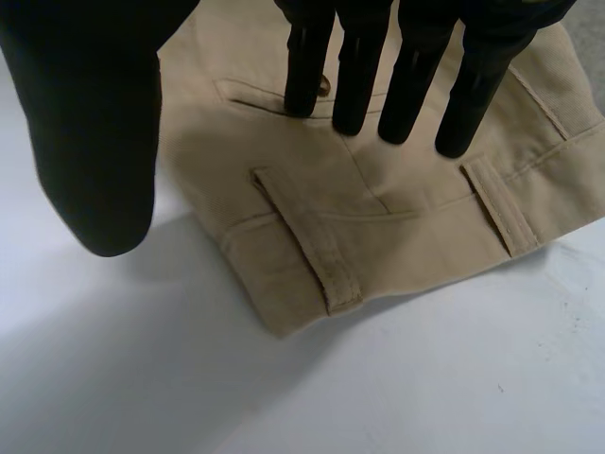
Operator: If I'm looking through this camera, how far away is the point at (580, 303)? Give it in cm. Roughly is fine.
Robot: 21 centimeters
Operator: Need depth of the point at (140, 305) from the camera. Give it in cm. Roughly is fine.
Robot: 15 centimeters
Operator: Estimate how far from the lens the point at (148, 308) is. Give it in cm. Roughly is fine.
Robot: 15 centimeters
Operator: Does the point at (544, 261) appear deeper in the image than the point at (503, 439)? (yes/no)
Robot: Yes
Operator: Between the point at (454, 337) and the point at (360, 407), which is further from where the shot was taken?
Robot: The point at (454, 337)
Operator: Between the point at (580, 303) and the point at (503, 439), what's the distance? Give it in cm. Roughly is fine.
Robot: 10 centimeters
